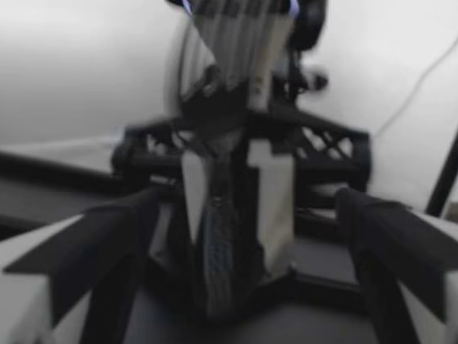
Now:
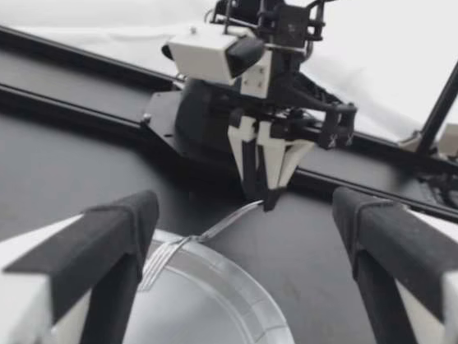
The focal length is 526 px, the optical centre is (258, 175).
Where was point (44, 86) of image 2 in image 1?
[32, 210]
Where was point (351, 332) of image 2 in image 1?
out of view
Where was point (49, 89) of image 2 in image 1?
[36, 213]
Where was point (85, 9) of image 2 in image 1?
[75, 121]
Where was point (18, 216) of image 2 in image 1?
out of view
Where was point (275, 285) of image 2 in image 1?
out of view
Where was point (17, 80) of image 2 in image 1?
[4, 207]
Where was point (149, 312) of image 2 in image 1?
out of view
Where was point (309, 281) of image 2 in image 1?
out of view
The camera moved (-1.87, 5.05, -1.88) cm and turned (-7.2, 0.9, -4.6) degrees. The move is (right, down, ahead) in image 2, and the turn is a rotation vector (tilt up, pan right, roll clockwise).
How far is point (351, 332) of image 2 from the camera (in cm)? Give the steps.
Same point in image 1: out of view, so can't triangulate
Depth ≈ 43.7 cm
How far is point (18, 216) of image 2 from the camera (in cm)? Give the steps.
Same point in image 1: out of view, so can't triangulate
Depth ≈ 43.7 cm
